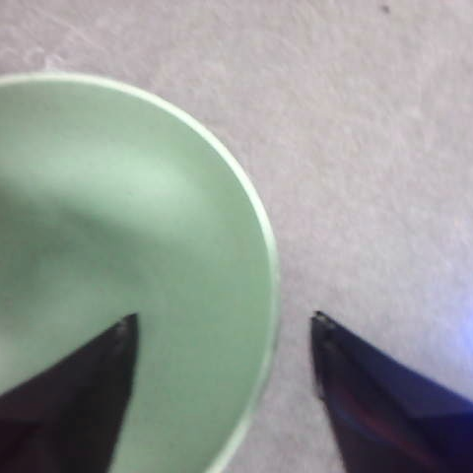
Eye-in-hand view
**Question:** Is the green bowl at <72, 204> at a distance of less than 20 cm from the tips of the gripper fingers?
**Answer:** yes

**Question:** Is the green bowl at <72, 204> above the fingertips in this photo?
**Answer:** yes

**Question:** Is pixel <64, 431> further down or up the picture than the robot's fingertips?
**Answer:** down

